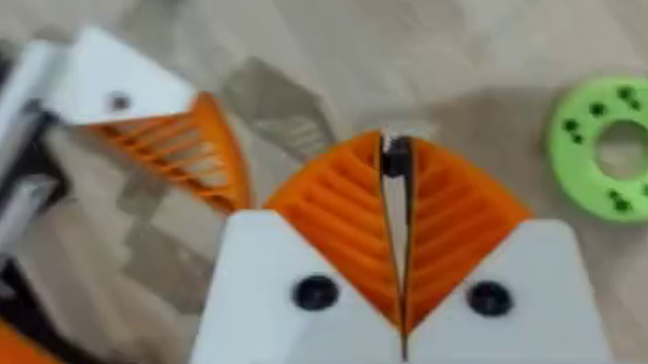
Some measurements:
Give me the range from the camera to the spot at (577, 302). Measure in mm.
133
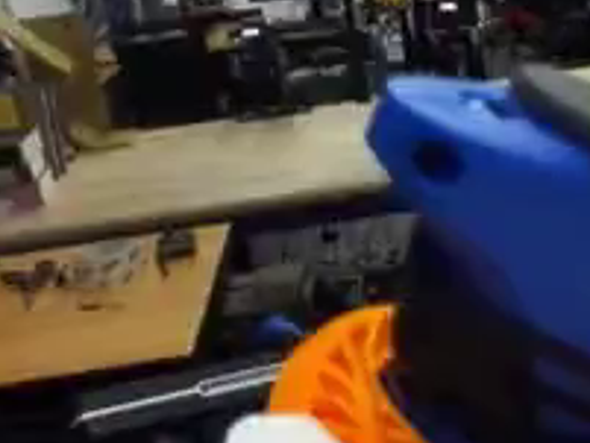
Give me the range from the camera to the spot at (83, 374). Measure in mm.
1516
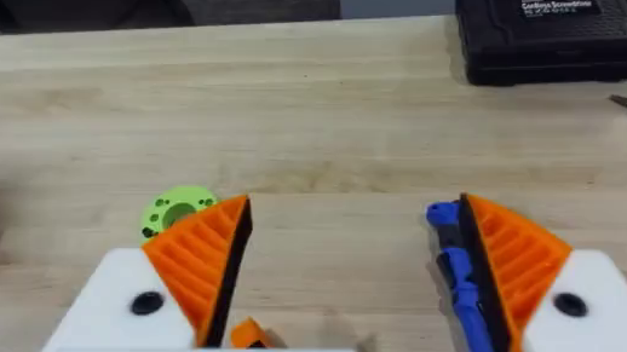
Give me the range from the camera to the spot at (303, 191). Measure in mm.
514
